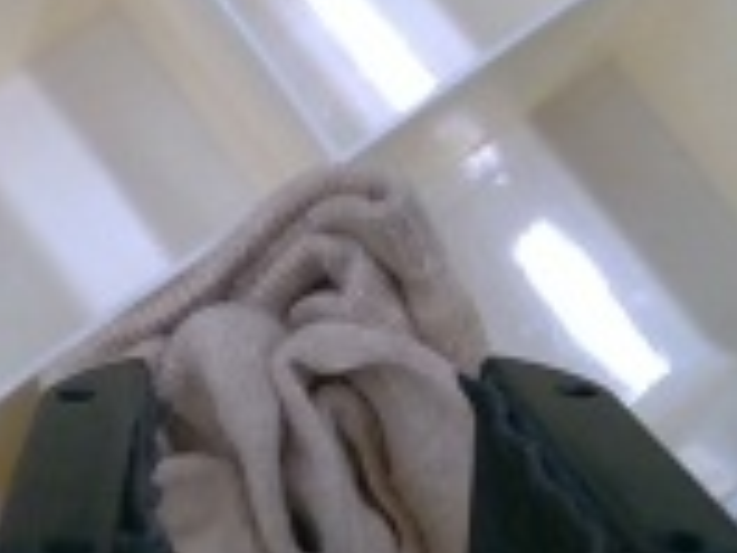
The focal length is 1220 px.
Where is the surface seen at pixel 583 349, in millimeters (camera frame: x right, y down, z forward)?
(34, 12, 206)

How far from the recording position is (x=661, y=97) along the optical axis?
0.213 m

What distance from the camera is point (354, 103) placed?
212 millimetres

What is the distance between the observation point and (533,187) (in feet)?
0.693

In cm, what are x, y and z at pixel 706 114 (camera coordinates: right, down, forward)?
(5.3, -2.5, 20.4)

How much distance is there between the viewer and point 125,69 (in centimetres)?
20.8

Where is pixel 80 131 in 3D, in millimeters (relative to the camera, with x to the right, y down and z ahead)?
(-49, -25, 205)

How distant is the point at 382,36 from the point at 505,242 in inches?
1.65

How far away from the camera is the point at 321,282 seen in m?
0.147

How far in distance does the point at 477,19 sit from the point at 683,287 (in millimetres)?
58

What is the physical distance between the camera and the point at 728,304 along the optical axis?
0.210 metres

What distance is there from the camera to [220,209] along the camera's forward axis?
0.670ft

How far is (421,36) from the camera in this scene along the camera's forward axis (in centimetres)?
21.6

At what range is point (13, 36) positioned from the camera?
195 mm
